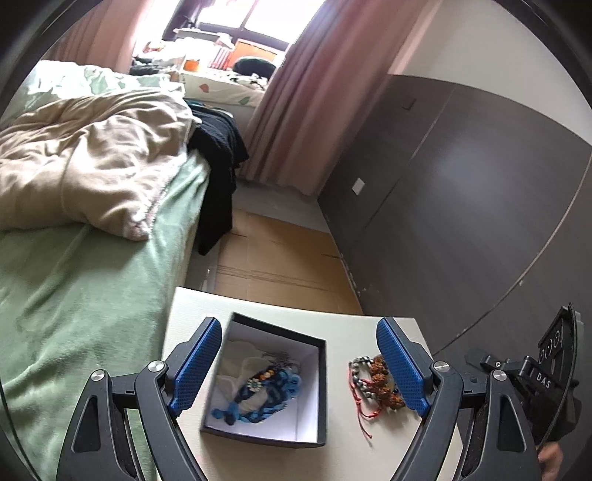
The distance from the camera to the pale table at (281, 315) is 12.0 inches.
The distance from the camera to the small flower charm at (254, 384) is 7.7 inches.
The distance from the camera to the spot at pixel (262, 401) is 7.6 inches.
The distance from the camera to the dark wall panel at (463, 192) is 25.9 inches.
